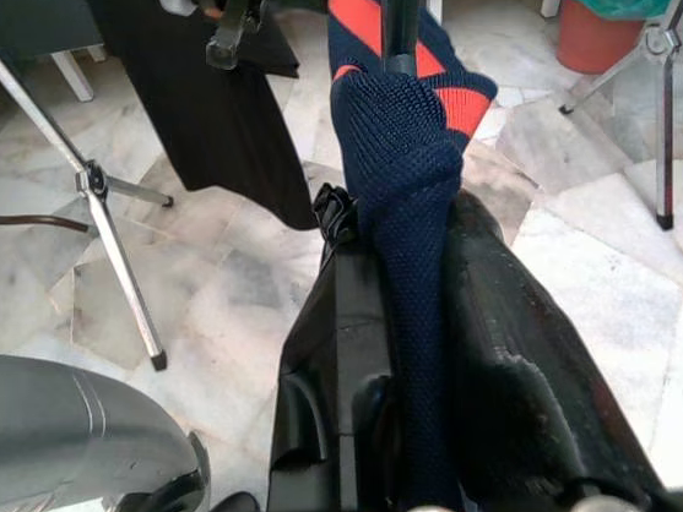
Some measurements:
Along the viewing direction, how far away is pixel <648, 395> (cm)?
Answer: 80.2 cm
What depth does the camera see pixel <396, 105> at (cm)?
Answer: 7.3 cm
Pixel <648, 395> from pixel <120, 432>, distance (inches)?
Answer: 31.6 in
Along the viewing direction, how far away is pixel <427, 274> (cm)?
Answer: 6.7 cm
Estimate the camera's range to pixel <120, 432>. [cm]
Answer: 35.2 cm
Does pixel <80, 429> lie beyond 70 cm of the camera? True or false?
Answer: False
